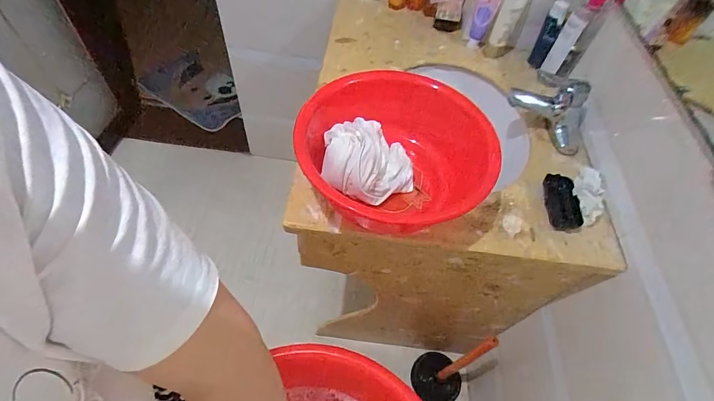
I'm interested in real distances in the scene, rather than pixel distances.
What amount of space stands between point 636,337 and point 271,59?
129.9 cm

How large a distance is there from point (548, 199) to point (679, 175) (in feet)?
1.040

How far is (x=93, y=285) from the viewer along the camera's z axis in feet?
0.627

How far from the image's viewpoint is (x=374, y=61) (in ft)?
3.049

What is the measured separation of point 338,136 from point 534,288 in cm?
51.1

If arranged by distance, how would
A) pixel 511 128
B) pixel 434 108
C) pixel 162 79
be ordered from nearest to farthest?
pixel 434 108 < pixel 511 128 < pixel 162 79

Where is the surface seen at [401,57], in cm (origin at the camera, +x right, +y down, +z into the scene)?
(10.8, -35.2, 90.5)

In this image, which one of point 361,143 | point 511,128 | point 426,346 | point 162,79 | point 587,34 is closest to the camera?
point 361,143

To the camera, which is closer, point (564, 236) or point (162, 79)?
point (564, 236)

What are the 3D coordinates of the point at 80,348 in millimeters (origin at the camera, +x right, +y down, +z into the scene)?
(-157, 84, 206)

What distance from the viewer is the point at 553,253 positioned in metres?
0.624

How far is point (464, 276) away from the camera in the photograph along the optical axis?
747 mm

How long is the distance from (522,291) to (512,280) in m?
0.066

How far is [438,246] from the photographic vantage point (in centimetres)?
63.1

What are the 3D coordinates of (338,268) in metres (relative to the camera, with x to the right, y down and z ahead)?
(-0.040, 0.145, 0.789)

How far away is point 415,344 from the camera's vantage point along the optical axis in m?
1.245

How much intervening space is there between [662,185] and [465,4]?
0.617 m

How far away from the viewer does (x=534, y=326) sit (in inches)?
41.30

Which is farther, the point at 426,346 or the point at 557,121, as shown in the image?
the point at 426,346

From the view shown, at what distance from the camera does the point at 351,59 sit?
3.093ft

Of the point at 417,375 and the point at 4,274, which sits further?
the point at 417,375

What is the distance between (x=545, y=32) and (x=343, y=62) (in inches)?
18.52

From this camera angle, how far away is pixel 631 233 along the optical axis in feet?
2.828
